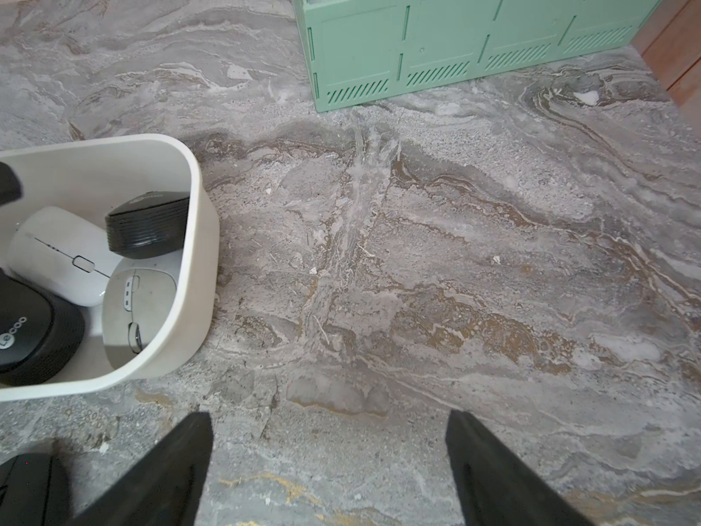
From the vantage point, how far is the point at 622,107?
290 mm

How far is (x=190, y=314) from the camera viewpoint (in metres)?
0.176

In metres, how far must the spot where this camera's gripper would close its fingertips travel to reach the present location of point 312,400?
0.116

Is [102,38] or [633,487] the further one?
[102,38]

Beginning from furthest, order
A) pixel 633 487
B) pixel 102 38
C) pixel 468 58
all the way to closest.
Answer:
pixel 102 38 → pixel 468 58 → pixel 633 487

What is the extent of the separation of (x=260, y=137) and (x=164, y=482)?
0.283 m

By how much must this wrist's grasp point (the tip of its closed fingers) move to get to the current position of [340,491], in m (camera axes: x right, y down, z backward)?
(-0.001, 0.083, -0.089)

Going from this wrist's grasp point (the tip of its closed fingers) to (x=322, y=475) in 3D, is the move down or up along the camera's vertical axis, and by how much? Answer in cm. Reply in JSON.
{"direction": "down", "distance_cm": 7.6}

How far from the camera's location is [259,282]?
0.770 ft

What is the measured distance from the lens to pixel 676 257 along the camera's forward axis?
236 mm

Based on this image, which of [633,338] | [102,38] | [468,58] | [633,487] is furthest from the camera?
[102,38]

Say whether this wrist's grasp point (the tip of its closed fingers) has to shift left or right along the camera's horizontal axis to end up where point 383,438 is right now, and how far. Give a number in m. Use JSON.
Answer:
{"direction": "right", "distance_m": 0.027}

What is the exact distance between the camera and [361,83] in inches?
11.09

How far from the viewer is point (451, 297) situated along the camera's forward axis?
22.8 centimetres

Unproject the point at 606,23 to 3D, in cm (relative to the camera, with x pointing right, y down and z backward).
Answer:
(24.2, -21.2, -29.3)

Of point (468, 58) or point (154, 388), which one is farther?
point (468, 58)

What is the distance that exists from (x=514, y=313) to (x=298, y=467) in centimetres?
18.0

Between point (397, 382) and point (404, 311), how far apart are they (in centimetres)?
4.7

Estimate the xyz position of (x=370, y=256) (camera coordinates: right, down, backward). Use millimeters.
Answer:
(15, -5, -242)

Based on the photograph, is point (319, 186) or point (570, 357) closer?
point (570, 357)

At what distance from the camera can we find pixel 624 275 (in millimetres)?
232

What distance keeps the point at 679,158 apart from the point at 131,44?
59.5cm

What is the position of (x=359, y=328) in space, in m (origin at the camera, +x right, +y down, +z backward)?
(0.006, 0.045, -0.221)

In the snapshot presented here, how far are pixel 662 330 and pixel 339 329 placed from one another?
0.729 ft

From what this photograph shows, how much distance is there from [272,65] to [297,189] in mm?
167

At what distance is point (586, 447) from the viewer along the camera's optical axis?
0.193m

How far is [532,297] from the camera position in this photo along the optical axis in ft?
0.745
